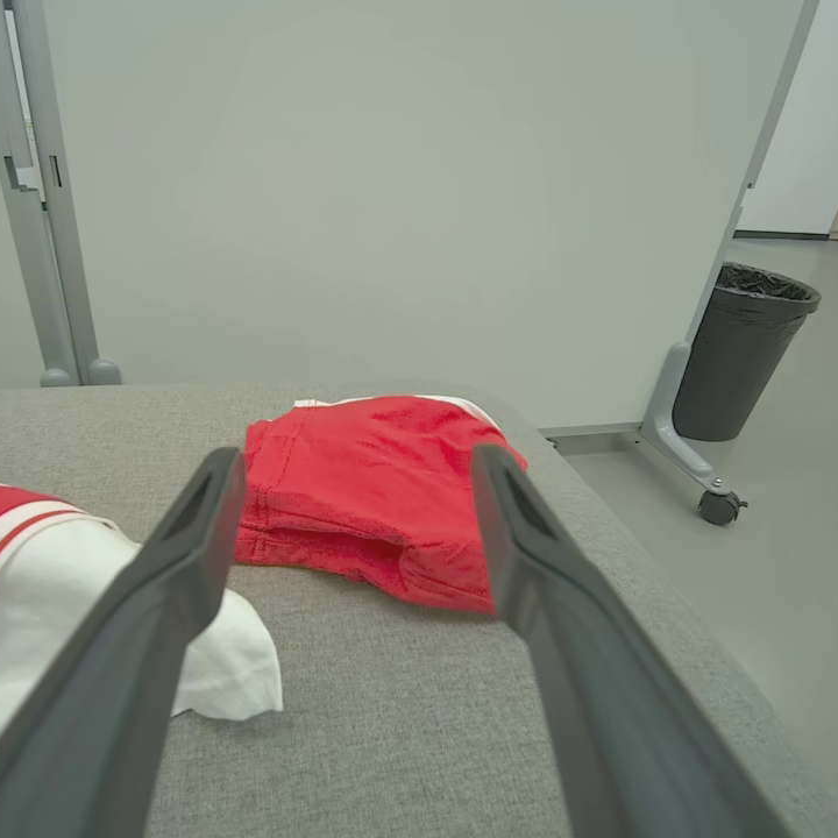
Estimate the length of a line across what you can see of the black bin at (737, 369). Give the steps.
True span ≈ 33.9 cm
Opposite edges: (710, 440), (774, 274)
Apparent span = √((774 − 710)² + (440 − 274)²) = 178 px
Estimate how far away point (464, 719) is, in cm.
22.9
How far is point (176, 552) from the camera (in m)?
0.08
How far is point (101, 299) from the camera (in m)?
0.73
